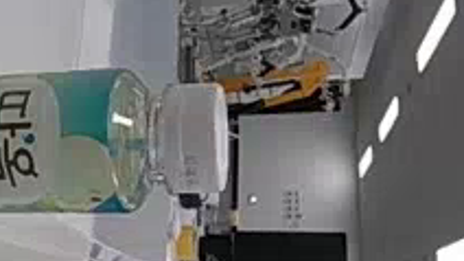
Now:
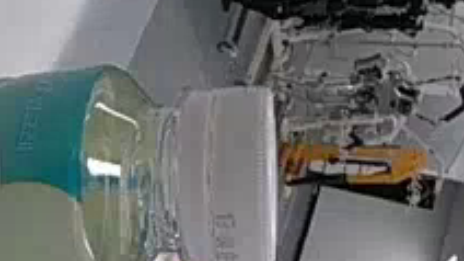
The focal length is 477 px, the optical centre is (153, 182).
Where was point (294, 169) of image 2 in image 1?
hidden
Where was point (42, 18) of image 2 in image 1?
[93, 49]
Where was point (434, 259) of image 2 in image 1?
[352, 155]
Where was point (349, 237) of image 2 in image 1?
[277, 156]
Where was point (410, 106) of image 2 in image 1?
[309, 23]
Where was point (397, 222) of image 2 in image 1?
[313, 131]
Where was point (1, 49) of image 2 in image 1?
hidden
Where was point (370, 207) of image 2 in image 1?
[289, 123]
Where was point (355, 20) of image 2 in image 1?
out of view
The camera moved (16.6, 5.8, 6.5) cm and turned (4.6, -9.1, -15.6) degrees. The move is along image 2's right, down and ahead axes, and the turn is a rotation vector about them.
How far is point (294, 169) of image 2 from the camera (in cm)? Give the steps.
Same point in image 1: hidden, so can't triangulate
Depth ≈ 641.5 cm
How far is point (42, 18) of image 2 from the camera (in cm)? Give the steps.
Same point in image 1: (93, 49)
Lens distortion: small
Corrected for the turn = (93, 49) rotated by (-4.6, 9.1, 15.6) degrees = (201, 88)
Shift in x = 201 − 42 = 159 px
Pixels from centre = 201 − 153 = 48 px
Depth = (focal length × move right − pixels from centre × move ahead) ÷ shift = (477 × 16.6 − 48 × 6.5) ÷ 159 = (7918.2 − 312) ÷ 159 = 7606.2 ÷ 159 = 47.8 cm
